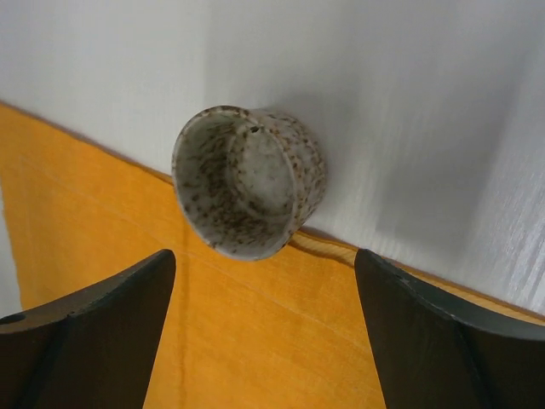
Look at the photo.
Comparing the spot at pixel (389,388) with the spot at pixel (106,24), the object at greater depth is the spot at pixel (106,24).
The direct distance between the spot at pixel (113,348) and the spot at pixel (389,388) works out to eighty-five millimetres.
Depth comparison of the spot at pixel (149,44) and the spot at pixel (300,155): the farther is the spot at pixel (149,44).
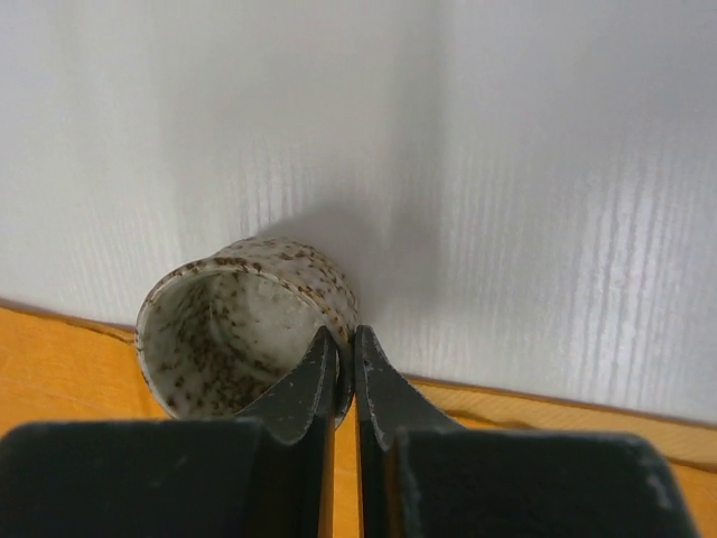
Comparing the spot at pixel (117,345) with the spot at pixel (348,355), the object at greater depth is the spot at pixel (117,345).
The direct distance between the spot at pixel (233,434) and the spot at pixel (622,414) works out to one hundred sixty-one millimetres.
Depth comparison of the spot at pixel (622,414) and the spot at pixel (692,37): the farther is the spot at pixel (622,414).
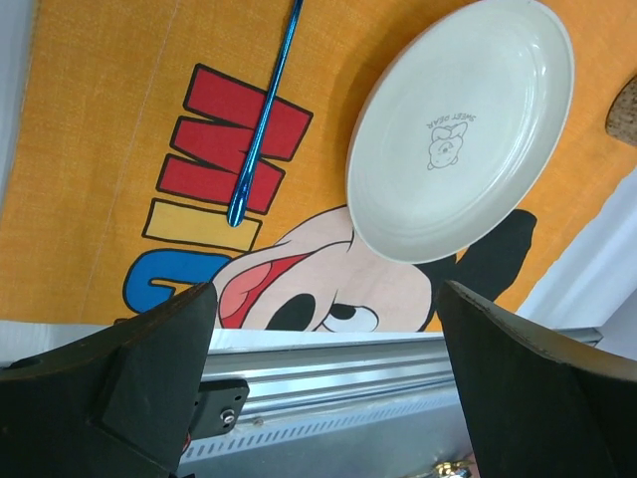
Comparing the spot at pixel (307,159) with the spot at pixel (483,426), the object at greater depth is the spot at pixel (307,159).
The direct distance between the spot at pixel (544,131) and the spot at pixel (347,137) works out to one hundred seventy-seven millimetres.
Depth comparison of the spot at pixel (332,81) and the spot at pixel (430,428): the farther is the spot at pixel (430,428).
